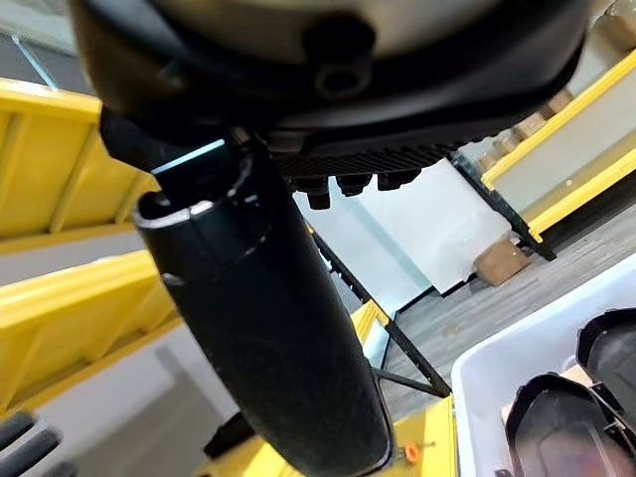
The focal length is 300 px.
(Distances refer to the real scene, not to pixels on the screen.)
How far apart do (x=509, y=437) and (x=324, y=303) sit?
47.3 cm

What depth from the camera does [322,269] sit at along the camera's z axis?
0.070 metres

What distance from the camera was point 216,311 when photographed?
0.198 ft

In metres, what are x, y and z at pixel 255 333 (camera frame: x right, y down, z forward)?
(-0.013, 0.019, 0.062)

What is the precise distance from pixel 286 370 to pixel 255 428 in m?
0.026

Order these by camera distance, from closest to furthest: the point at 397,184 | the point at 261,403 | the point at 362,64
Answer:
the point at 362,64
the point at 261,403
the point at 397,184

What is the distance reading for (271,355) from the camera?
6.5 centimetres

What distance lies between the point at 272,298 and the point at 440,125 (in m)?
0.047

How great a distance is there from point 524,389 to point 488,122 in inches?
19.05

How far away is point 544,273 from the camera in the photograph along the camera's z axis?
1471 mm

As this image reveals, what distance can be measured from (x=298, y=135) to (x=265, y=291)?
3.2 centimetres

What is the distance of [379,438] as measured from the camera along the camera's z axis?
0.088 metres

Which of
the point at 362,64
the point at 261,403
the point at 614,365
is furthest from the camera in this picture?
the point at 614,365

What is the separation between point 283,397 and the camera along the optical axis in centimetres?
7.1

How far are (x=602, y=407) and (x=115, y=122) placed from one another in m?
0.495

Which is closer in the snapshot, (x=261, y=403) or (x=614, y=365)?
(x=261, y=403)

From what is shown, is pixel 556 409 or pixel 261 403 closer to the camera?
pixel 261 403

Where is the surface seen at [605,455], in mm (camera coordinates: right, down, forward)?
(297, 217, 294)

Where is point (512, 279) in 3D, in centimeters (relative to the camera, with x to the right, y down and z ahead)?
(108.5, 19.3, 165.3)

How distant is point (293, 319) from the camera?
6.4cm

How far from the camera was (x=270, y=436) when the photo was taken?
78mm

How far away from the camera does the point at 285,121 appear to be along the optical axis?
0.057 metres
